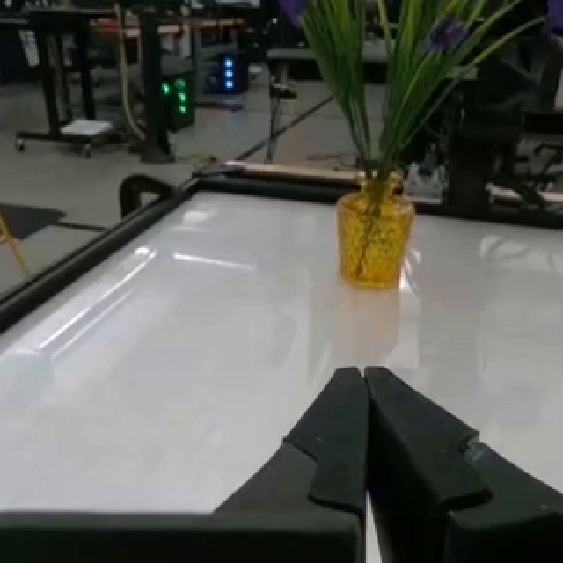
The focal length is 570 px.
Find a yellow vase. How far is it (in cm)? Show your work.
Location: (377, 212)
Opposite edges: (376, 180), (376, 287)
Size in pixels = 287 − 180 = 107 px
True size ≈ 10.1 cm
Distance = focal length × true size / size in pixels = 570 × 10.1 / 107 = 53.8 cm
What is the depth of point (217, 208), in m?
0.741
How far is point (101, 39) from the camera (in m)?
4.699
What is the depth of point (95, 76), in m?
5.013
